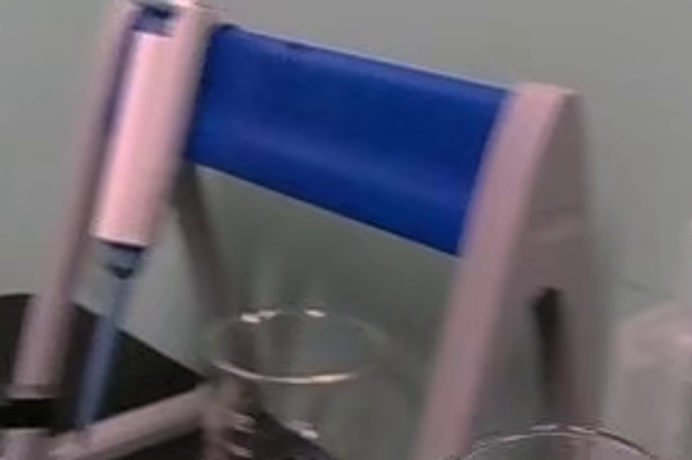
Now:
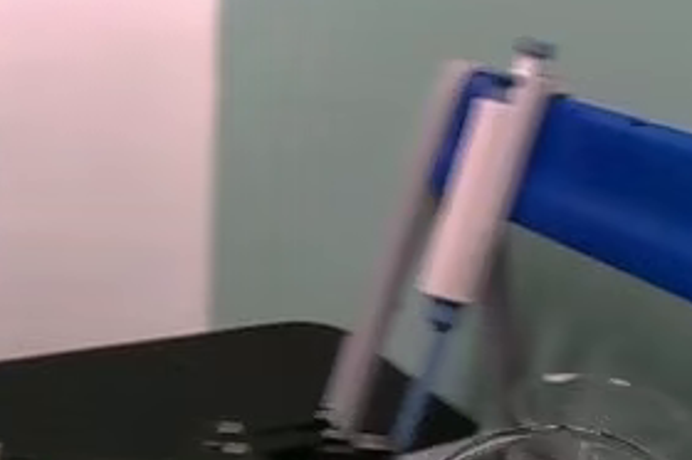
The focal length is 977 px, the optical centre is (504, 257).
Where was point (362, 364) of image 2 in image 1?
[51, 323]
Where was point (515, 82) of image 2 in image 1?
[173, 13]
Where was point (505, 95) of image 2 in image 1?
[163, 26]
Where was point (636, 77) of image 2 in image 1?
[319, 9]
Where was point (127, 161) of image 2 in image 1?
out of view
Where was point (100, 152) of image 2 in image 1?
out of view
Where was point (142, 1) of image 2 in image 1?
out of view
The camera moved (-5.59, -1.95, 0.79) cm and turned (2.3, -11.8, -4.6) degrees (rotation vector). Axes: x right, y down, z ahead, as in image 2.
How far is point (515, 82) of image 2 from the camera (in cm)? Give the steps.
Match in image 1: (173, 13)
Lens distortion: small
Corrected for the turn = (173, 13) rotated by (-2.3, 11.8, 4.6) degrees = (405, 48)
Disparity in x = 405 - 515 = -110 px
Pixels from centre = 405 - 504 = -99 px
Depth = (focal length * move right - pixels from centre * move ahead) / disparity = (977 * (-5.59) - (-99) * 0.79) / (-110) = (-5461.43 - (-78.21)) / (-110) = -5383.22 / (-110) = 48.9 cm
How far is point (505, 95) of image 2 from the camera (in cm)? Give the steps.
Match in image 1: (163, 26)
Lens distortion: small
Corrected for the turn = (163, 26) rotated by (-2.3, 11.8, 4.6) degrees = (395, 59)
Disparity in x = 395 - 505 = -110 px
Pixels from centre = 395 - 504 = -109 px
Depth = (focal length * move right - pixels from centre * move ahead) / disparity = (977 * (-5.59) - (-109) * 0.79) / (-110) = (-5461.43 - (-86.11)) / (-110) = -5375.32 / (-110) = 48.9 cm
